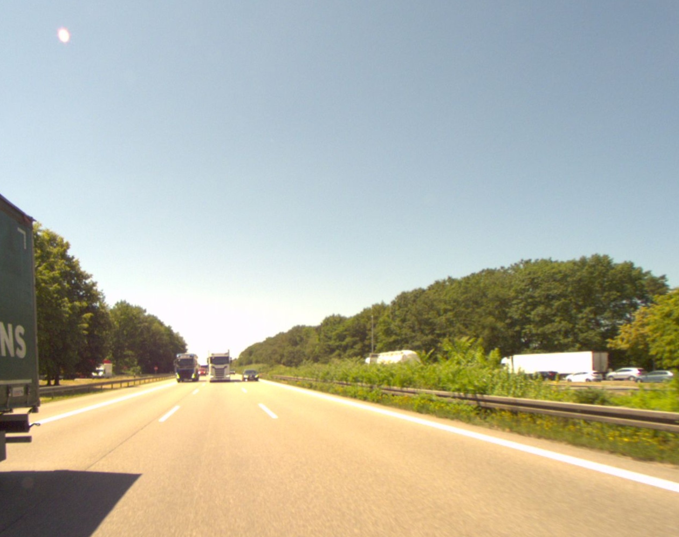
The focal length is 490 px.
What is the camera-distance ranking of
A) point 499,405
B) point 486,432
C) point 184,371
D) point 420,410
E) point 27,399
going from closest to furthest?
point 27,399
point 486,432
point 499,405
point 420,410
point 184,371

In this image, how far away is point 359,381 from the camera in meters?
24.7

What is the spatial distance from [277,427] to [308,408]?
19.6ft

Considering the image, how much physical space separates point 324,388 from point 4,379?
25.4 m

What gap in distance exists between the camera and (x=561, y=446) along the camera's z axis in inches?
396

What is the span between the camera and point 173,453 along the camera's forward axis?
8736 mm

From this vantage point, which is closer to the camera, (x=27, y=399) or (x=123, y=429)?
(x=27, y=399)

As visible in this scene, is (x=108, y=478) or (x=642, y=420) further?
(x=642, y=420)

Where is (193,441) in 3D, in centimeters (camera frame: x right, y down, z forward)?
(-325, 382, 1027)

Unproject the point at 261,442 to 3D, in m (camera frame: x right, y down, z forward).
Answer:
(-1.68, 3.72, 10.21)

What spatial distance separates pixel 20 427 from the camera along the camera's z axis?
639cm

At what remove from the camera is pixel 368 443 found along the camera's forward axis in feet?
33.2

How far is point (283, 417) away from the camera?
15162mm

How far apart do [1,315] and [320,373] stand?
27454 millimetres

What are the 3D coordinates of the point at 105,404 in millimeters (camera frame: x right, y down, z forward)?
(-11304, 6339, 21510)

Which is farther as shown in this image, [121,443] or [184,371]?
[184,371]

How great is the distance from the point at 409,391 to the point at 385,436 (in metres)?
7.09

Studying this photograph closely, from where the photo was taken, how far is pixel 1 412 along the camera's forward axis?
17.3 ft

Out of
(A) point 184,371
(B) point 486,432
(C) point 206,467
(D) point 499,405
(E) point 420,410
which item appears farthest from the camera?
(A) point 184,371

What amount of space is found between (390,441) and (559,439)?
3.12 metres

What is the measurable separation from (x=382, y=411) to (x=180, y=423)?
23.1ft

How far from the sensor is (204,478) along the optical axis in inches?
264

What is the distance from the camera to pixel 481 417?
46.7 feet
